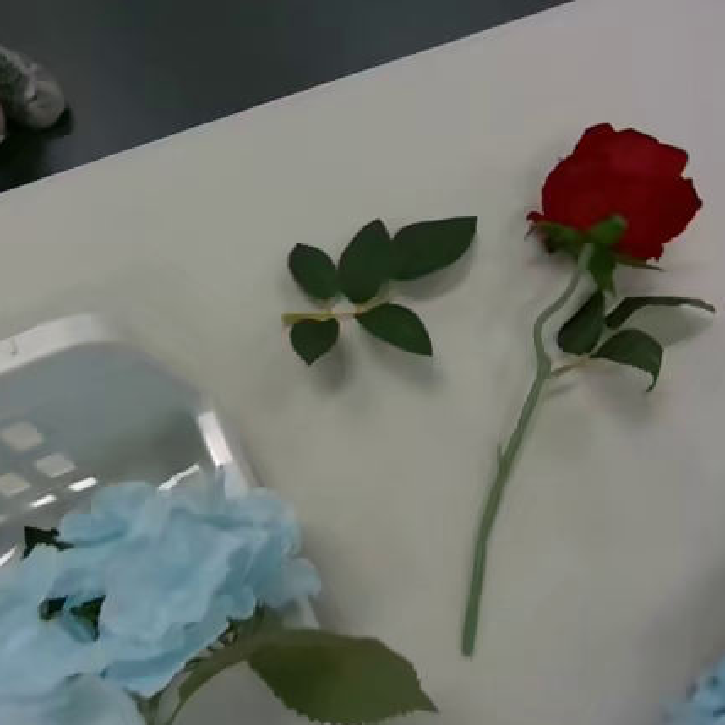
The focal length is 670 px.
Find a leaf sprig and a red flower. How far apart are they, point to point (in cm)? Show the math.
Leaf sprig: pixel (367, 274), depth ~ 40.7 cm
Red flower: pixel (651, 186), depth ~ 35.8 cm
Offset in the image plane ~ 15.6 cm
Depth offset = 40.7 - 35.8 = 4.9 cm
Distance = sqrt(offset in the image plane**2 + depth offset**2) = sqrt(15.6**2 + 4.9**2) = 16.4 cm
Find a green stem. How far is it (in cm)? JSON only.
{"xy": [504, 465], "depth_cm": 38.6}
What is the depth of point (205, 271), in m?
0.412
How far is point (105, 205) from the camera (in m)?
0.422
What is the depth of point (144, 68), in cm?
144.9
